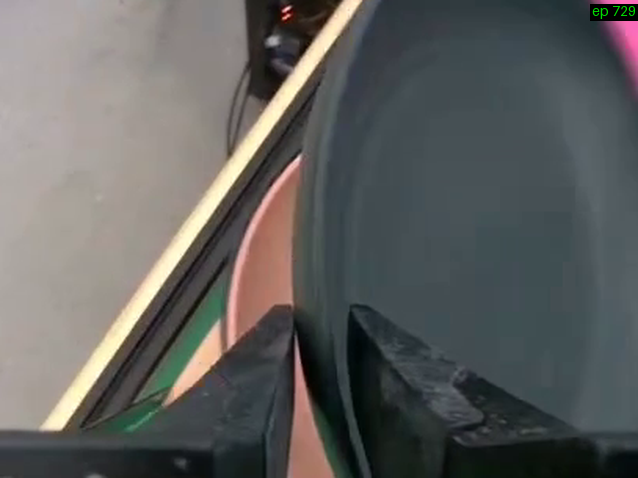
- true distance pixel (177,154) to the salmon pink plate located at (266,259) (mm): 959
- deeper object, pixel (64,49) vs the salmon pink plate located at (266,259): pixel (64,49)
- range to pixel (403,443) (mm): 72
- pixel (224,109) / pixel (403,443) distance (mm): 1158
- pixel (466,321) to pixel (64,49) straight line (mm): 1271
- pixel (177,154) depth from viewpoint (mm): 1127
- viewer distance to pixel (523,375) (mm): 162
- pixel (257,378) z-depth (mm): 71
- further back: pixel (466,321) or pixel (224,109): pixel (224,109)
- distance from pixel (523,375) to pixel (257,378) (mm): 118
